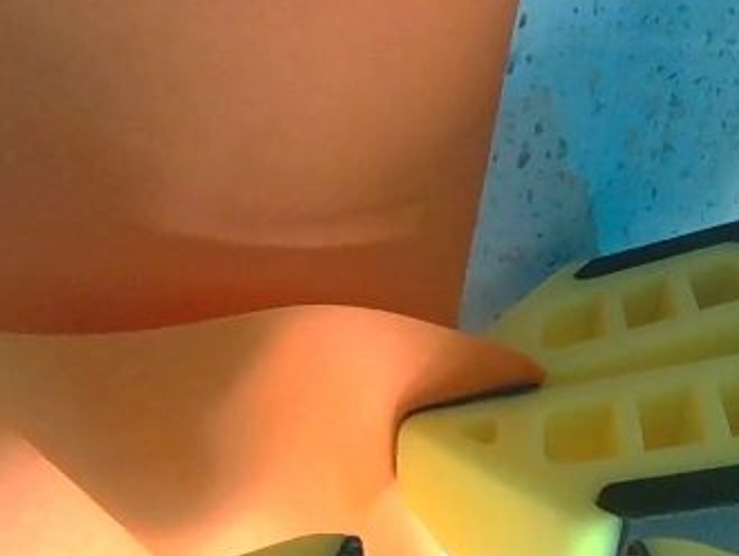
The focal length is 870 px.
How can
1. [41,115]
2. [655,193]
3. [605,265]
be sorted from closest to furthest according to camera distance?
1. [41,115]
2. [605,265]
3. [655,193]

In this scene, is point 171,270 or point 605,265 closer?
point 171,270

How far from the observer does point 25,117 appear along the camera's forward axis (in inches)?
3.91

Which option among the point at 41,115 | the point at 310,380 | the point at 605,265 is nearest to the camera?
the point at 41,115

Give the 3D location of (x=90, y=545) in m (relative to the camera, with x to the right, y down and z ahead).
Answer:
(-0.036, 0.035, 0.119)

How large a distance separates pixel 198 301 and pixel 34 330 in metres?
0.020

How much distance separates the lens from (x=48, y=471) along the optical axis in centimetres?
11.3

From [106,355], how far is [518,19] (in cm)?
8.0

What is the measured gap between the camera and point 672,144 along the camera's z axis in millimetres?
172

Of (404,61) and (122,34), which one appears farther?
(404,61)

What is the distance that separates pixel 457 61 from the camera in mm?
133

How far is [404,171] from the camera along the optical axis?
13.2 cm

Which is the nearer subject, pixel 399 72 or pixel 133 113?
pixel 133 113

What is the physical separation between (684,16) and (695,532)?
0.350 ft

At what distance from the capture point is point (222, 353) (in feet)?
0.370

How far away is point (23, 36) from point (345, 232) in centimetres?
5.0

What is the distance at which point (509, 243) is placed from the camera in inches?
5.92

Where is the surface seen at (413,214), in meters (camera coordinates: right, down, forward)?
(0.007, -0.010, 0.135)

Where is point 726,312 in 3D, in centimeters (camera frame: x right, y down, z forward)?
(5.1, 0.5, 11.9)

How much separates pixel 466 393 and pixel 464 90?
0.047 metres

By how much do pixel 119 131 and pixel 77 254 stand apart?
0.050ft

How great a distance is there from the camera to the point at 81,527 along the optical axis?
4.63 inches

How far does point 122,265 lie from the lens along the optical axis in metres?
0.110
